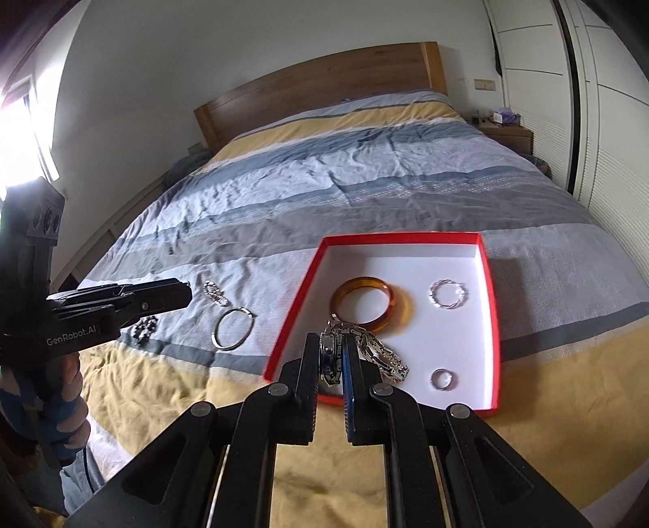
<question>Is the red box at <292, 317> or is the surface at <464, 373> the farther one from the camera?</question>
<answer>red box at <292, 317></answer>
<question>The surface at <494, 262> is how far from the camera in cm? Number only.</question>
<answer>26.9</answer>
<question>How much more distant than the silver link watch at <367, 351> is the surface at <313, 134> in cm? Number only.</question>
<answer>102.2</answer>
